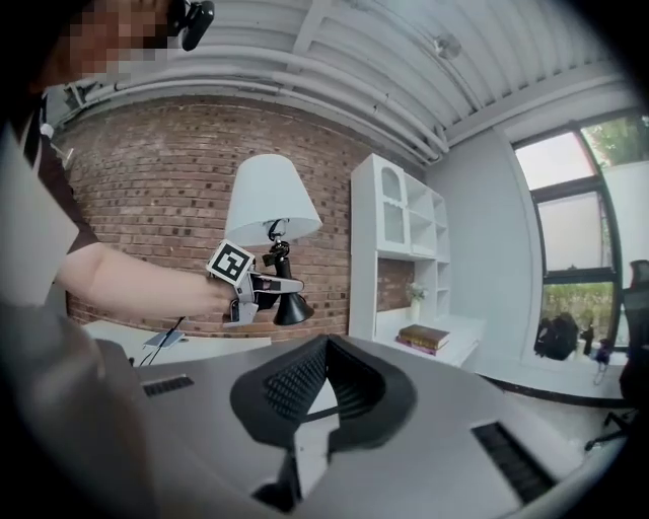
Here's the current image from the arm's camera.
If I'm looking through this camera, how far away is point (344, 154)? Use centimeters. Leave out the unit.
116.7

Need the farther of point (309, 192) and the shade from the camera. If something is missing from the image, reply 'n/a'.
point (309, 192)

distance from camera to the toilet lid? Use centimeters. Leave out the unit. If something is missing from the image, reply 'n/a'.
n/a

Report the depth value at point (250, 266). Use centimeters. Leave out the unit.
27.4

